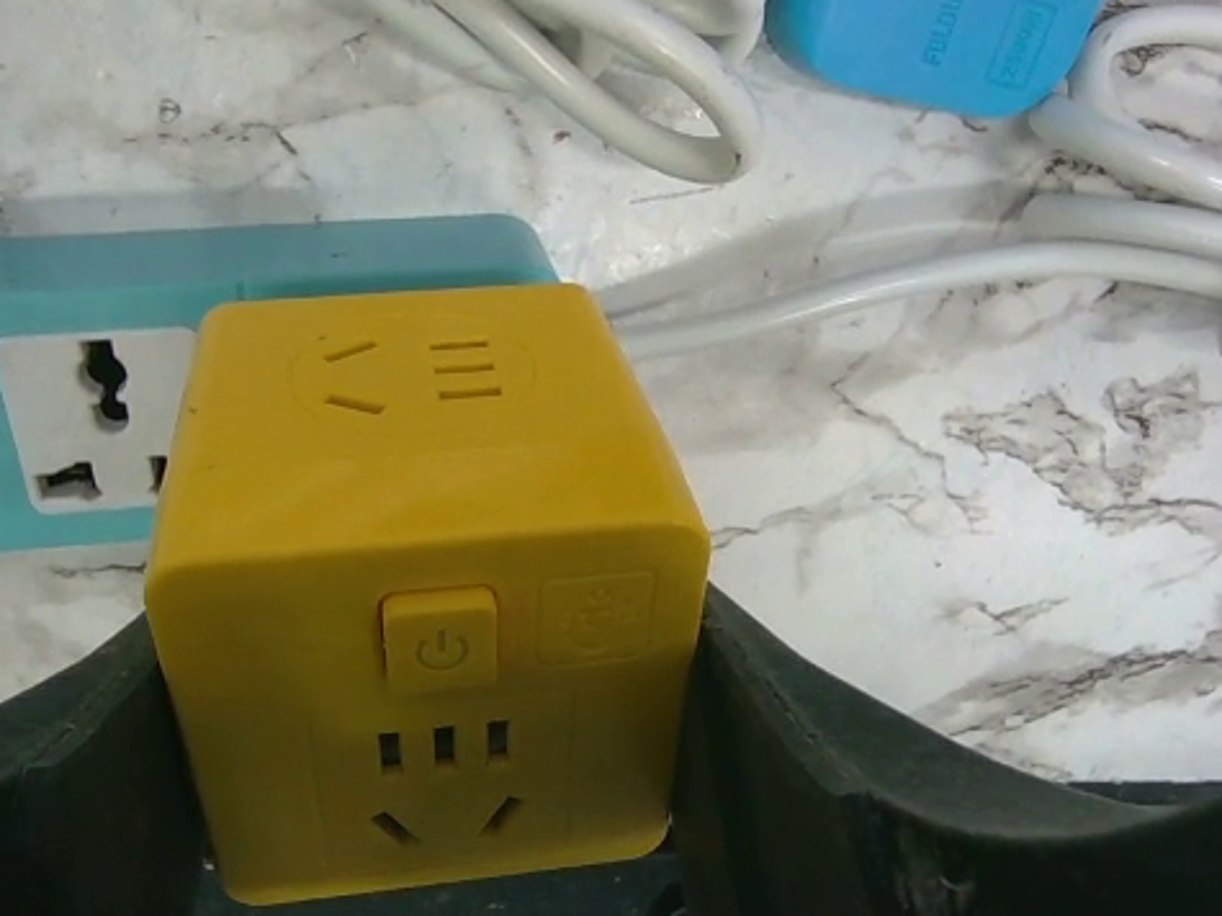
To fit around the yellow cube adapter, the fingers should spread 0.058m.
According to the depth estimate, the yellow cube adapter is 0.103m from the camera.
